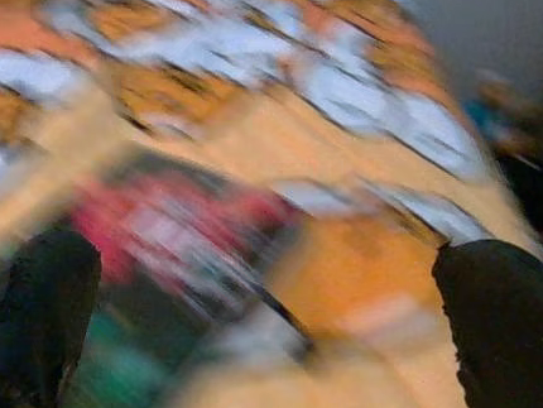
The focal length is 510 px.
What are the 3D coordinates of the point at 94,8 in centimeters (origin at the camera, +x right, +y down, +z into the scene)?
(-20.4, -22.3, 58.0)

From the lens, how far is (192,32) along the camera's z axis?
1.827ft

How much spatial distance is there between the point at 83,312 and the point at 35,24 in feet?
1.680

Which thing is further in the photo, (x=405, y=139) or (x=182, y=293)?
(x=405, y=139)

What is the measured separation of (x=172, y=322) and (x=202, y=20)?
439 mm

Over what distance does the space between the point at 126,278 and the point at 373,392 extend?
0.440 feet

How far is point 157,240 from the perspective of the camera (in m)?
0.287

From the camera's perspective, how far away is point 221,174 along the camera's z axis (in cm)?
34.9

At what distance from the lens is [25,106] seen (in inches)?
14.94

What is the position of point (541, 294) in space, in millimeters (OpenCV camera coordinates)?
(40, 14, 80)

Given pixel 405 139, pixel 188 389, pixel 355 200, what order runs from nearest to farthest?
1. pixel 188 389
2. pixel 355 200
3. pixel 405 139

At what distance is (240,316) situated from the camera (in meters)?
0.259

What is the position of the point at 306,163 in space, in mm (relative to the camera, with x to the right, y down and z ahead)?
(25, -29, 385)

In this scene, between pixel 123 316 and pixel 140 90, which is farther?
pixel 140 90

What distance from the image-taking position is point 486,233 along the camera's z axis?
362 millimetres

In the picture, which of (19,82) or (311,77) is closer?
(19,82)

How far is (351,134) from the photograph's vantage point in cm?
43.8

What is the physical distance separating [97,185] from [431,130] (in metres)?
0.301

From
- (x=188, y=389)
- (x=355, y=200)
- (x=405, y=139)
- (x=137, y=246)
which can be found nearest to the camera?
(x=188, y=389)

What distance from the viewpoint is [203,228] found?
300 millimetres

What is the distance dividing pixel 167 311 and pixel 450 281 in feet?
0.578

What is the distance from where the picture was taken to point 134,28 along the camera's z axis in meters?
0.547

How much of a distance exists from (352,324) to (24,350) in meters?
0.226
